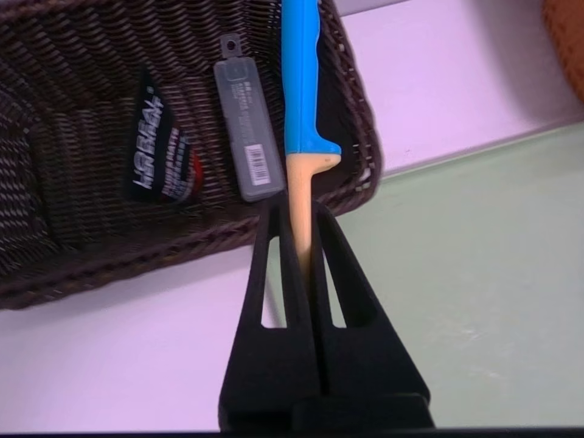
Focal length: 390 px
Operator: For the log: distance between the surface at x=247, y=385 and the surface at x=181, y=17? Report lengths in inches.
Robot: 12.1 in
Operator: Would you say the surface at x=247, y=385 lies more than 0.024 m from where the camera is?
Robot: Yes
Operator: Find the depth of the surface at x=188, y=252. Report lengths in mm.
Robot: 242 mm
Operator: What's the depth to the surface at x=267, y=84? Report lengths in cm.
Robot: 35.4 cm
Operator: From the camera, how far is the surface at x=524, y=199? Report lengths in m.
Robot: 0.364 m
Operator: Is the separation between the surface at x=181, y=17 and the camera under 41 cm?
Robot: Yes
